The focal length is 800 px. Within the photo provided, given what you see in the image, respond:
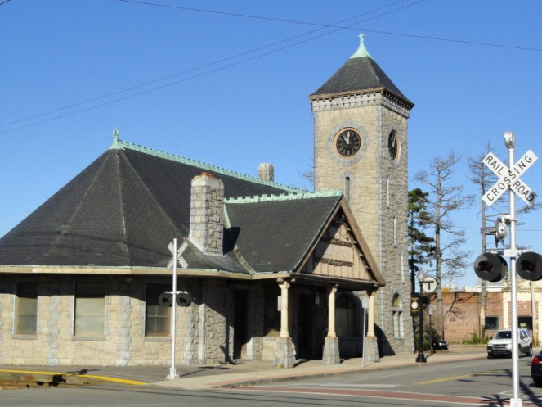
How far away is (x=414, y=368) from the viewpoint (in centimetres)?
3420

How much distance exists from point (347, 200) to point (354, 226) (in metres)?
10.1

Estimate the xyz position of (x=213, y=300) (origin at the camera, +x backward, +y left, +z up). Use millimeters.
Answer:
(-29407, 2110, -3557)

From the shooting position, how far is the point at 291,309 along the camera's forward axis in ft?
108

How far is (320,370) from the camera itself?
92.6ft

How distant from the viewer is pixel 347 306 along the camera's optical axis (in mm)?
39940

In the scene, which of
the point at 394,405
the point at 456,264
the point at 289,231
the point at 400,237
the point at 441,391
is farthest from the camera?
the point at 456,264

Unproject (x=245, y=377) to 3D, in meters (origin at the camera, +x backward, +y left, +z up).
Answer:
(-24.00, 0.76, -5.22)

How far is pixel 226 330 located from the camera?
98.7 ft

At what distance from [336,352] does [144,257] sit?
9.42m

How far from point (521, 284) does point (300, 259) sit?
146 ft

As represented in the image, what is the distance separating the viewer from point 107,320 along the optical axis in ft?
90.3

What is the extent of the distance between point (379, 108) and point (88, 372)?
81.0 ft

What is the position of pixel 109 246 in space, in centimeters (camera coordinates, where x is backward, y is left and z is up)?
(-2792, 567, -149)

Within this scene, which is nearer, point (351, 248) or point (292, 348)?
point (292, 348)

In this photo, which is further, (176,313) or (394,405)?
(176,313)

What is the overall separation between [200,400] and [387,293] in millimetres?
27412

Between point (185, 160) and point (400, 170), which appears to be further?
point (400, 170)

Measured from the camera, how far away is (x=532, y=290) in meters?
64.0

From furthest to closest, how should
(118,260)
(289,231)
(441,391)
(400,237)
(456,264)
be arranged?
1. (456,264)
2. (400,237)
3. (289,231)
4. (118,260)
5. (441,391)

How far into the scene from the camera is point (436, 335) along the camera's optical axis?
190 feet

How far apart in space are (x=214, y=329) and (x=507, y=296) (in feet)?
139

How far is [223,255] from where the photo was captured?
3110 centimetres
